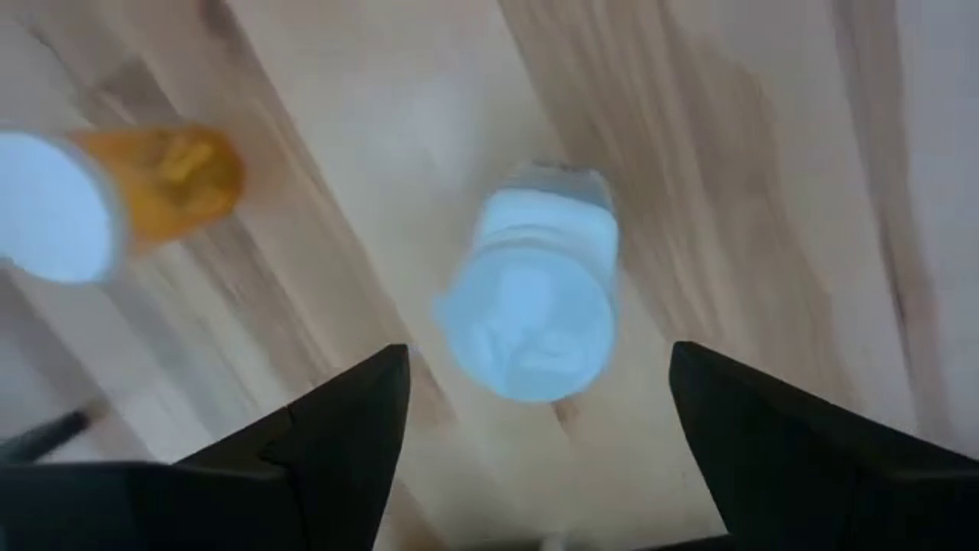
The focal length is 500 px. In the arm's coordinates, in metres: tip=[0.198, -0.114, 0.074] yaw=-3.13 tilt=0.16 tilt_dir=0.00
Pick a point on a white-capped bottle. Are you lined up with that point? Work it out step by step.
White-capped bottle: at (526, 299)
Spot straight below the gripper: (540, 367)
Gap right in the image ≈ -0.003 m
Gap up in the image ≈ 0.017 m
Image right, in the arm's axes = (cos(yaw), sin(yaw)) = (cos(-3.13), sin(-3.13)) = (-1.000, -0.012)
Image up, in the arm's axes = (-sin(yaw), cos(yaw)) = (0.012, -1.000)
Move = gap right × image right + gap up × image up = -0.003 × (-1.000, -0.012) + 0.017 × (0.012, -1.000) = (0.003, -0.017) m
New position = tip + move = (0.198, -0.114) + (0.003, -0.017) = (0.201, -0.131) m
Length of the move = √(0.003² + (-0.017)²) = 0.017 m
Lined up (within 0.02 m)? 0.017 < 0.02, so yes
